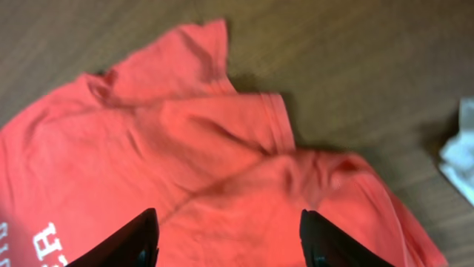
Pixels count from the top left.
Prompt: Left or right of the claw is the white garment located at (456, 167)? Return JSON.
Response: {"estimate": "right"}

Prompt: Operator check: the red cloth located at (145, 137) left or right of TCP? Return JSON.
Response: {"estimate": "left"}

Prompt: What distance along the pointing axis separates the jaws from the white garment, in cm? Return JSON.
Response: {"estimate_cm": 5.6}

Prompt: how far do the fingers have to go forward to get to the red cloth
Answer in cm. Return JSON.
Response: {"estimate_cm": 15.3}

